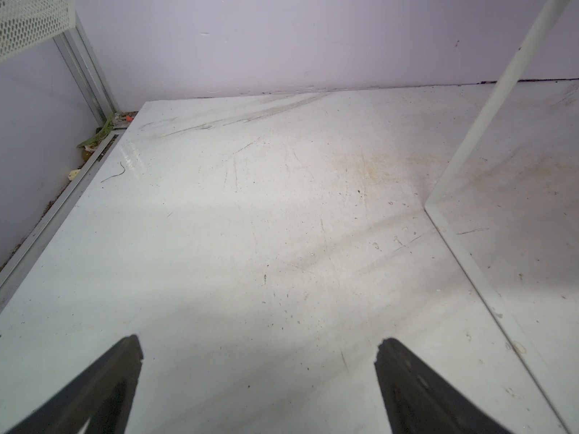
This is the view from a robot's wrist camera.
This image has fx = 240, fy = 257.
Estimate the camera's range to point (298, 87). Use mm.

It's roughly 401 mm from the lens.

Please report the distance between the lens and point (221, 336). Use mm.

It's 163 mm away.

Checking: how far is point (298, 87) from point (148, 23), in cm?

About 23.3 cm, straight-line.

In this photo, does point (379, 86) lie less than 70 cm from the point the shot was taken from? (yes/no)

yes

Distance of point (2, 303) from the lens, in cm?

It's 17.4 cm away.

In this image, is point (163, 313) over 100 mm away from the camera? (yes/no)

yes

